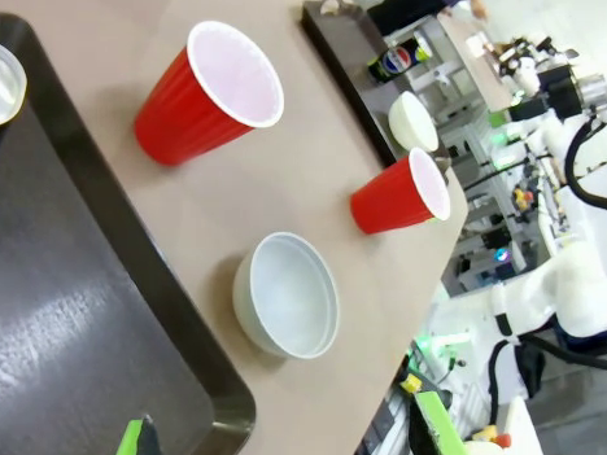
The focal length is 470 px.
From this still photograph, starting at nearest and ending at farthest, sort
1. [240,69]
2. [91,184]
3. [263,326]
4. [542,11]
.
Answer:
[91,184]
[263,326]
[240,69]
[542,11]

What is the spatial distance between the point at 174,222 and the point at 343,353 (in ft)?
0.78

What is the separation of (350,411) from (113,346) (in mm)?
278

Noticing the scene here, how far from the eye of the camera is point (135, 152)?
37.5 centimetres

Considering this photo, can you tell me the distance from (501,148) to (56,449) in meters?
2.46

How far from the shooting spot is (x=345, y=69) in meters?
0.72

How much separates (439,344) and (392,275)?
379 mm

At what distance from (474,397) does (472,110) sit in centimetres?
182.5

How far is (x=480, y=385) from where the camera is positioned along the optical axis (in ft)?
3.53

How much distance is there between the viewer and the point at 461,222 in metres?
0.98

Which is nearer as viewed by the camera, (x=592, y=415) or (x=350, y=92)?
(x=350, y=92)

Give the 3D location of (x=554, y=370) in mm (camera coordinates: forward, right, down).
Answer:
(3153, 1948, 1074)

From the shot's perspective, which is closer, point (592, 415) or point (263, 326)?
point (263, 326)

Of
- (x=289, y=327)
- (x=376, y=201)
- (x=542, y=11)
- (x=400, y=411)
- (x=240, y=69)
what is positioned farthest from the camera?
(x=542, y=11)

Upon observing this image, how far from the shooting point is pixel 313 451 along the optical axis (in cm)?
41.1

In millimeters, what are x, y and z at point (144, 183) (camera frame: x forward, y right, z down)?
(371, -130, -37)

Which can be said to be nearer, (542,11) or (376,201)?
(376,201)

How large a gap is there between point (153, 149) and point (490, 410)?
3.545 feet

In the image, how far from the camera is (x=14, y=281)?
10.03 inches

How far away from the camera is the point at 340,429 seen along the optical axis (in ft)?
1.48

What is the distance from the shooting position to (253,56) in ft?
1.24

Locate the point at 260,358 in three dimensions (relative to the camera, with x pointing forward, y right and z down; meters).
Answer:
(0.403, -0.037, 0.116)

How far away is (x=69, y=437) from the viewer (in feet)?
0.81
